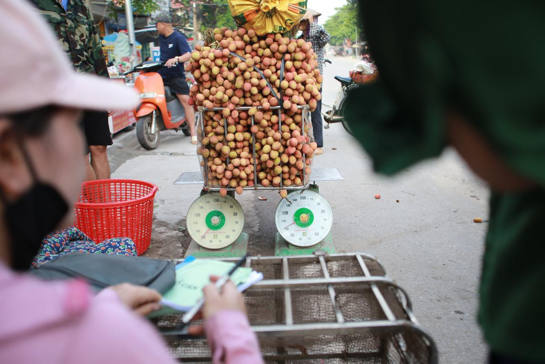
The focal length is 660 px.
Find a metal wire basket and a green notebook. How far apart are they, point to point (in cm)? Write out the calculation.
Metal wire basket: at (215, 181), depth ≈ 235.2 cm
Green notebook: at (196, 284), depth ≈ 148.9 cm
Gap across the image ≈ 23.4 cm
Depth gap = 235.2 - 148.9 = 86.3 cm
Total distance = √(gap across the image² + depth gap²) = √(23.4² + 86.3²) = 89.4 cm
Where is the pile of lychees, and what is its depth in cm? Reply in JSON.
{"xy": [259, 96], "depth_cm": 226.4}
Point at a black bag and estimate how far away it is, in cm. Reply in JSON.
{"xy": [109, 270], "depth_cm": 147.9}
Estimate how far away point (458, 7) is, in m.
1.074
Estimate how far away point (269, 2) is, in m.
2.208
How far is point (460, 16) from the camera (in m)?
1.073
